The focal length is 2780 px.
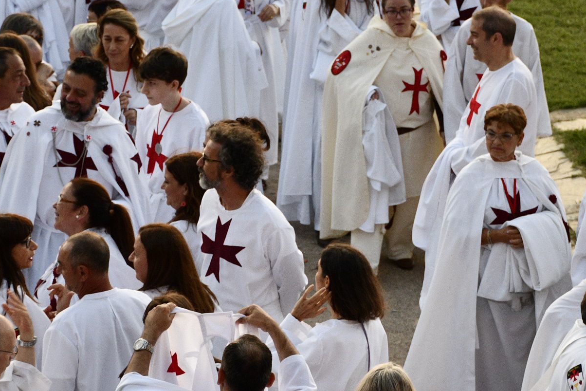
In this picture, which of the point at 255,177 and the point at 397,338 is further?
the point at 397,338

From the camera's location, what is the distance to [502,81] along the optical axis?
17948mm

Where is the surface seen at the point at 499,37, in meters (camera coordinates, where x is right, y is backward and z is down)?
(1.32, -17.80, -1.01)

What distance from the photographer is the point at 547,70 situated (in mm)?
28745

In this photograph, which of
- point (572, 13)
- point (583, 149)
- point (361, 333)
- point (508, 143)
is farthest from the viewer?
point (572, 13)

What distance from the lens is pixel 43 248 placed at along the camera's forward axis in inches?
641

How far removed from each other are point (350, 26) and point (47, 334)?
369 inches

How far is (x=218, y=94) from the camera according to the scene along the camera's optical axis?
21950 millimetres

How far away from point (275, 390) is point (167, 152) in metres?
5.21

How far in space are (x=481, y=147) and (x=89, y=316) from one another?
233 inches

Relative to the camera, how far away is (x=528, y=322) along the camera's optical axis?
16.9m

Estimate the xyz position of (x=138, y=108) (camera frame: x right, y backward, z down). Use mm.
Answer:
(-994, -18005, -559)

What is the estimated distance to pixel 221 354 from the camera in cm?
1188

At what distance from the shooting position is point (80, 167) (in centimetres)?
1578

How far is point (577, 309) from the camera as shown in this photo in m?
14.0

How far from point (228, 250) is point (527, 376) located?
5.88 ft

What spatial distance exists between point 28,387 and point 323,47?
10.6 meters

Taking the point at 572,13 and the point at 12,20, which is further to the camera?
the point at 572,13

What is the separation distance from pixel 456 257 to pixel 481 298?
1.14 ft

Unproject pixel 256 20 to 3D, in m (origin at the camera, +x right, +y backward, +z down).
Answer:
(-0.30, -22.59, -1.42)

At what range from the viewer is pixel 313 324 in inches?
773

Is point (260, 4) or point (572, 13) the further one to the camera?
point (572, 13)

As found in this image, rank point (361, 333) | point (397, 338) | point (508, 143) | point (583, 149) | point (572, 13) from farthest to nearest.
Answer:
point (572, 13)
point (583, 149)
point (397, 338)
point (508, 143)
point (361, 333)
